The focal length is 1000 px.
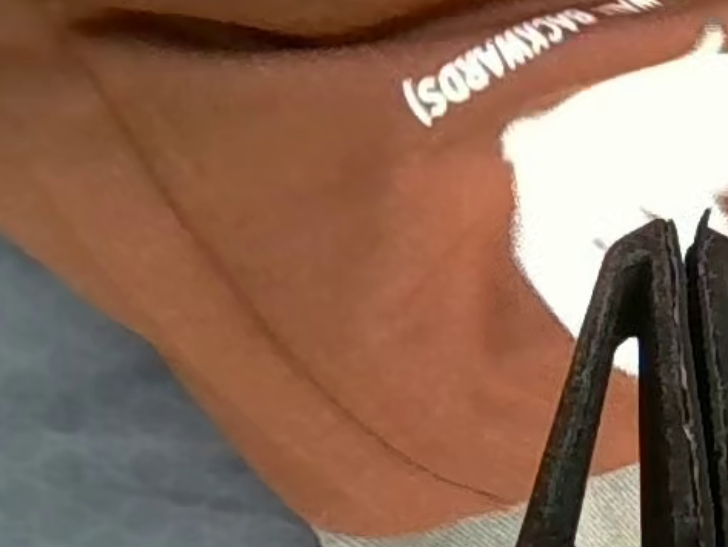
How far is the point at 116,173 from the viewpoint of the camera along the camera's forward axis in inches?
6.27

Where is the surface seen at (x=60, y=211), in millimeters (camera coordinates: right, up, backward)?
(-43, 9, -160)

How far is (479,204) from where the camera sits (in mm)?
173

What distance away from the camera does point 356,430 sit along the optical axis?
0.587 feet

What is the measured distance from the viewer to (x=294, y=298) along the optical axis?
16.7cm

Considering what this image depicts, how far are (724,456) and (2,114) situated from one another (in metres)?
0.12

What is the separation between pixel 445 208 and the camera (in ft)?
0.55

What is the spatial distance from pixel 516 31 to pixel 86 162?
6.9 centimetres

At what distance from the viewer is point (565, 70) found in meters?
0.17

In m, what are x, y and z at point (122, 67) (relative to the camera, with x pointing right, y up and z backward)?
(-0.033, 0.030, -0.156)

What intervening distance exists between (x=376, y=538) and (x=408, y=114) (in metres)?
0.08

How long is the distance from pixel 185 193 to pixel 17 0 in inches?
1.34

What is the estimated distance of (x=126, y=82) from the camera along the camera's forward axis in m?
0.16

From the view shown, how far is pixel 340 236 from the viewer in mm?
165

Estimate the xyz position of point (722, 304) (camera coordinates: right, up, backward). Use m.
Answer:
(0.038, -0.003, -0.101)

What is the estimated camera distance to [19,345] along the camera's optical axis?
0.561ft

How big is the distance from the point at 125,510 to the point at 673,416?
11.5 cm

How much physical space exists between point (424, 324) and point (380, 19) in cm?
5.1
